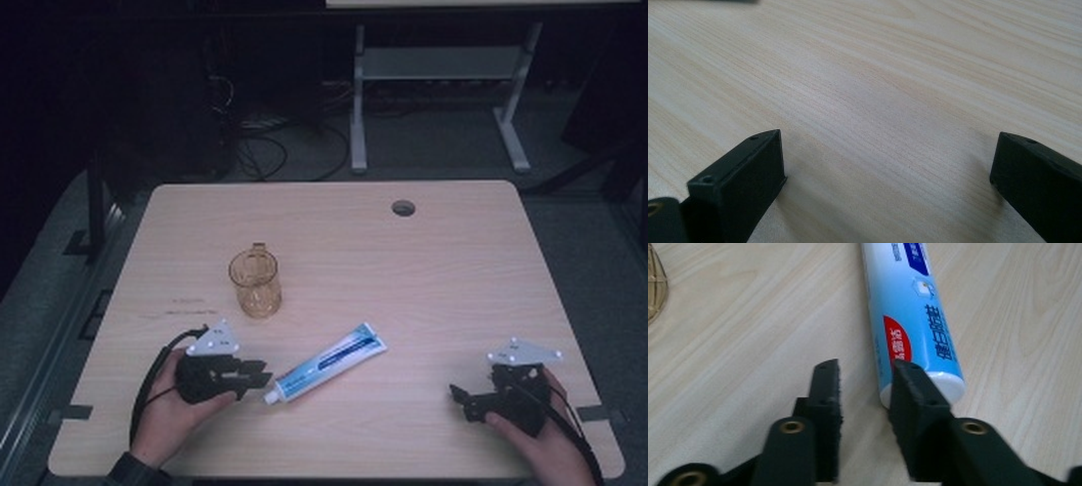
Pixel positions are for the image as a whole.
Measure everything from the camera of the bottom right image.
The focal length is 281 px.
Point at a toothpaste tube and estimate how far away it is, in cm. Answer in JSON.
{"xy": [910, 311], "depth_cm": 13.4}
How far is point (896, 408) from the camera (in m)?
0.093
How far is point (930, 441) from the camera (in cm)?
7.7
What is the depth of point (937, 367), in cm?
10.3
